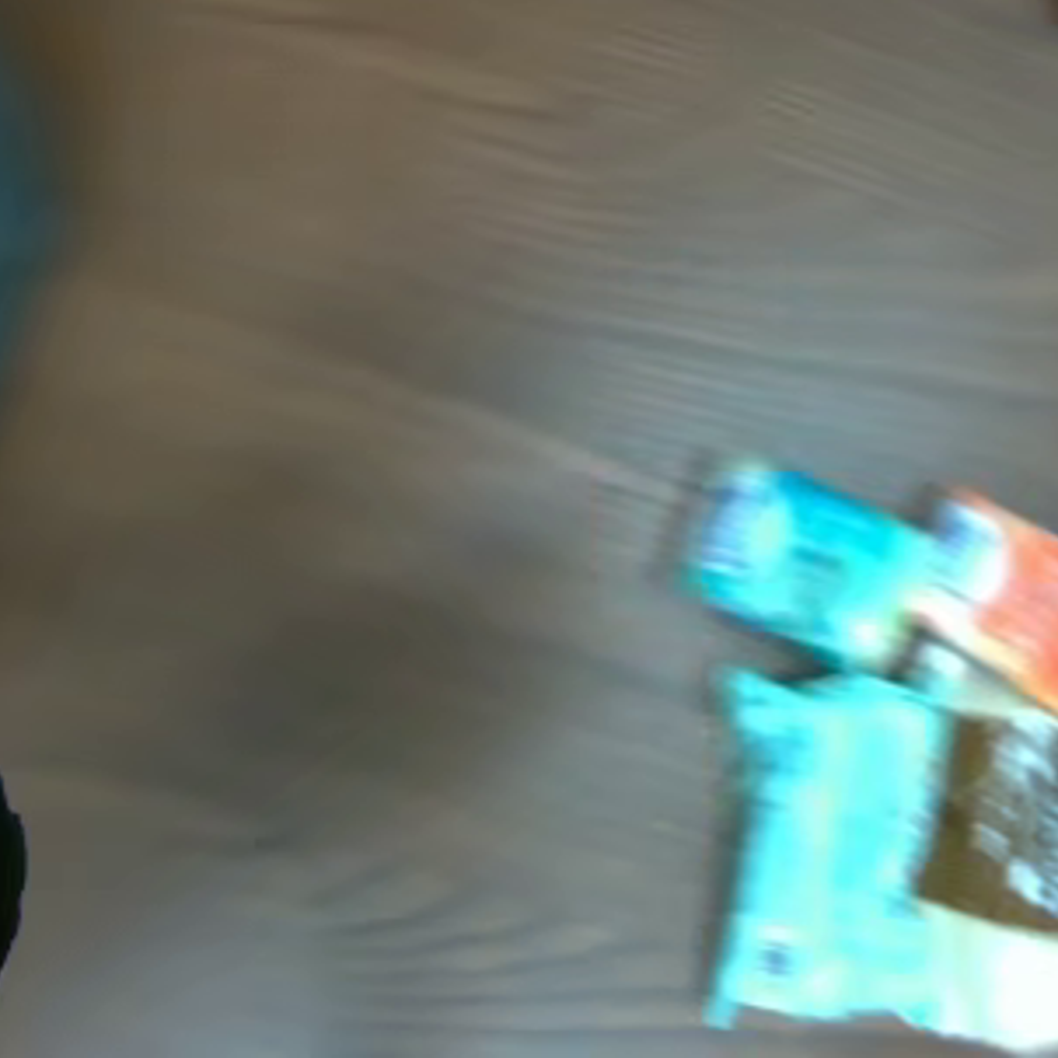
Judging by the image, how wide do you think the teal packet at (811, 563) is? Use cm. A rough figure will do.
Around 5 centimetres, I'd say.
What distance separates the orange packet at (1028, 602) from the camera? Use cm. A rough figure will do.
Close to 39 centimetres.
